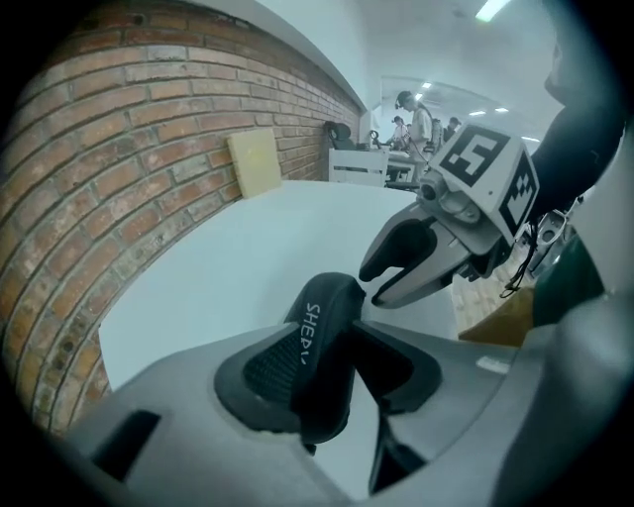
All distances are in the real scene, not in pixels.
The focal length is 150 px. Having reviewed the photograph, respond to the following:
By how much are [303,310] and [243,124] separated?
2.065 feet

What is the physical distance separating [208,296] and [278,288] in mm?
117

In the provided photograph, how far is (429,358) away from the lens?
0.147 ft

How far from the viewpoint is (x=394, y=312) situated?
176 mm

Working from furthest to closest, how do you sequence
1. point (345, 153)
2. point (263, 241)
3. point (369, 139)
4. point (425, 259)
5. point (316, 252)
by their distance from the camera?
point (369, 139) > point (345, 153) > point (263, 241) > point (316, 252) > point (425, 259)

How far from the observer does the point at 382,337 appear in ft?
0.223

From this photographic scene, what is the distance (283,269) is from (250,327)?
0.336 ft

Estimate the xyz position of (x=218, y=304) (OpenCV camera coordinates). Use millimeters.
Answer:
(-152, 79, 190)

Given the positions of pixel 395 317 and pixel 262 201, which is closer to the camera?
pixel 395 317

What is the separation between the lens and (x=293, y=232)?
322mm

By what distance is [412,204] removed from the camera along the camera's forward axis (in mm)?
157

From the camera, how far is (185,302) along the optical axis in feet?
0.614

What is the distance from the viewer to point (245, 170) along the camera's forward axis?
43.1cm

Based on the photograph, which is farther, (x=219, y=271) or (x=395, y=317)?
(x=219, y=271)

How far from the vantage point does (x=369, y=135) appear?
2243mm

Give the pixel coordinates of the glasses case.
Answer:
(322,318)

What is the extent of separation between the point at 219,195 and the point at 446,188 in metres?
0.548

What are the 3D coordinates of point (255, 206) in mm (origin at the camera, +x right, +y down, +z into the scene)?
(-206, -140, 437)
